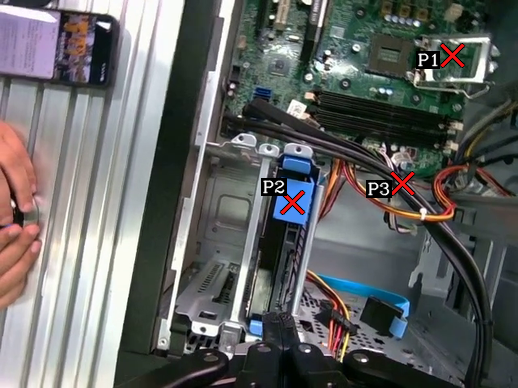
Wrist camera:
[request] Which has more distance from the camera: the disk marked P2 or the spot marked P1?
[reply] The spot marked P1.
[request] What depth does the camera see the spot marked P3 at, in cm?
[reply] 27.0 cm.
